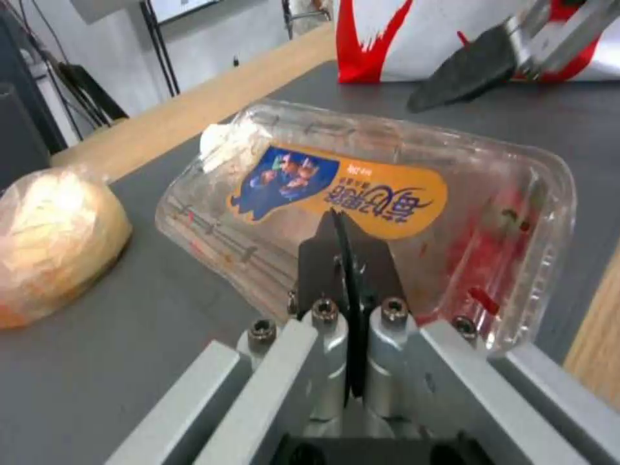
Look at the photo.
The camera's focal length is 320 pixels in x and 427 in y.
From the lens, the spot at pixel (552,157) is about 7 in away.
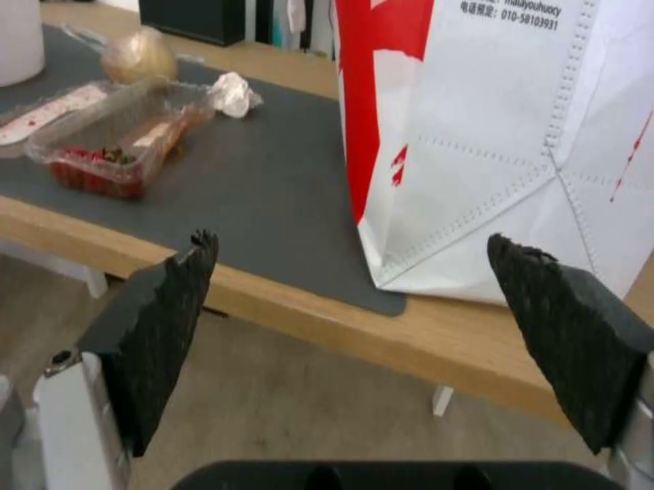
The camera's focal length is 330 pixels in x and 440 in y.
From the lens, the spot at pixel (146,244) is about 10 in away.
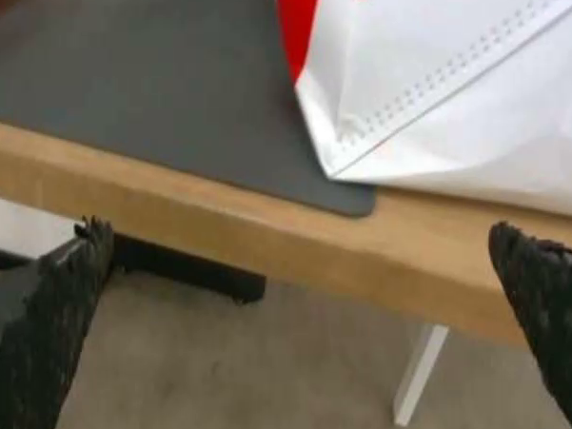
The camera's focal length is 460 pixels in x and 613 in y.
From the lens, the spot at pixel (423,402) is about 46 in away.
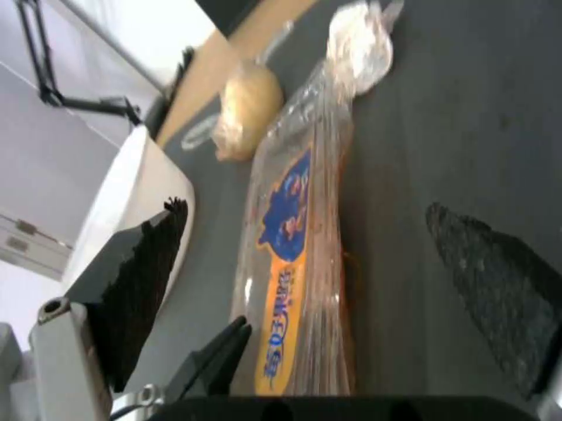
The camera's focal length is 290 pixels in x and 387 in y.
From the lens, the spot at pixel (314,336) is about 6 in away.
